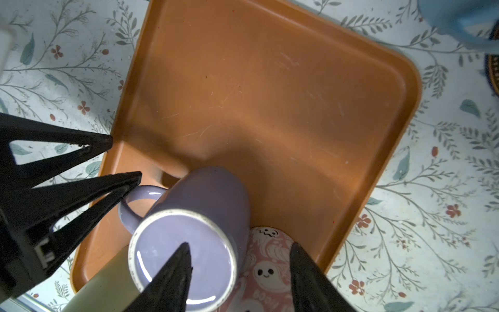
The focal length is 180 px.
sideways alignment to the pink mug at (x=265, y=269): 2.0 centimeters right.
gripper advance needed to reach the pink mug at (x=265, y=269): 1.9 centimeters.
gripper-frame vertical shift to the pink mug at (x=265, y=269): 4.7 centimeters down.
